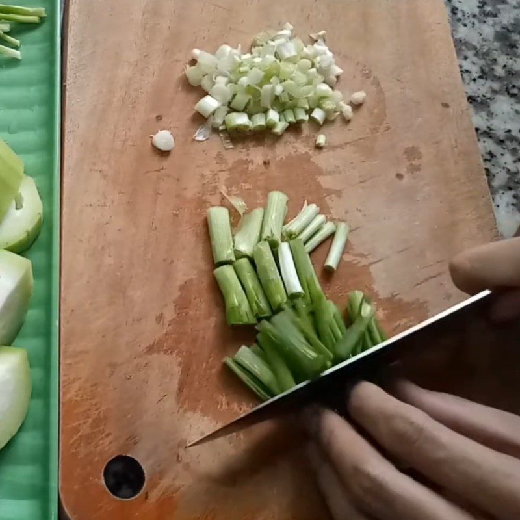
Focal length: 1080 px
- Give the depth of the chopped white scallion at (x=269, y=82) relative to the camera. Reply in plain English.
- The z-distance from the camera to the chopped white scallion at (x=269, y=82) is 67.0 centimeters.
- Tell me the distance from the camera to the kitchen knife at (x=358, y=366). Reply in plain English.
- The estimated depth of the kitchen knife at (x=358, y=366) from the camera is 55.1 centimeters.
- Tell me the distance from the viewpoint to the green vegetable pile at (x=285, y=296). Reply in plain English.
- The estimated depth of the green vegetable pile at (x=285, y=296) from the camera is 59.9 centimeters.
